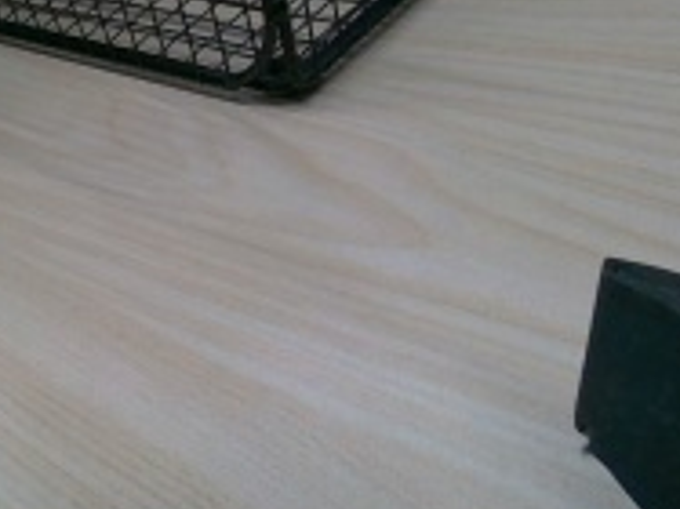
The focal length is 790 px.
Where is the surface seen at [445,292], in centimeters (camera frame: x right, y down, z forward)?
(2.1, 0.8, 17.4)

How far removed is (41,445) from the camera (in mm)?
156

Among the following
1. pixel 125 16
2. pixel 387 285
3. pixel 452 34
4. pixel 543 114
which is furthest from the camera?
pixel 125 16

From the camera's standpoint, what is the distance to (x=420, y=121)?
22.0 centimetres

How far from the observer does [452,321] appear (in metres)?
0.168

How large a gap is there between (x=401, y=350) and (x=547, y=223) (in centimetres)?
4.7

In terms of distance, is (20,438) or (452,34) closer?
(20,438)

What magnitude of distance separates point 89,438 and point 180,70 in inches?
5.30

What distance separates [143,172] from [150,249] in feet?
0.110

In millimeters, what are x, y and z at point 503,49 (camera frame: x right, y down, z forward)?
(46, -60, 240)

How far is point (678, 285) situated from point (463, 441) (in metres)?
0.063

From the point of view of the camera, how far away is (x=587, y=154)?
0.200 m

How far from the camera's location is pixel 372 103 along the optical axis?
229 millimetres

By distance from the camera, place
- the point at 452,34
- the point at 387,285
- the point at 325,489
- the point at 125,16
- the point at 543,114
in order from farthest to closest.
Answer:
the point at 125,16
the point at 452,34
the point at 543,114
the point at 387,285
the point at 325,489

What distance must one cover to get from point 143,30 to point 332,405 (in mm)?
178

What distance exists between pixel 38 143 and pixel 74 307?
8.1cm

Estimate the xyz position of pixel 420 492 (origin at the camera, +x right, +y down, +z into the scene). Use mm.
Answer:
(13, 41, 141)

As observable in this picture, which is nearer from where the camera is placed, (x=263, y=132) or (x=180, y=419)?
(x=180, y=419)

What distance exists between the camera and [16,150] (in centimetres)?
23.9

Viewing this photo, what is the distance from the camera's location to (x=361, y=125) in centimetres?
22.2

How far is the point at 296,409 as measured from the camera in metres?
0.156

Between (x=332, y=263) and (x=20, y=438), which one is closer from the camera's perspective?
(x=20, y=438)

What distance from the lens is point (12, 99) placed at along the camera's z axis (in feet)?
0.863
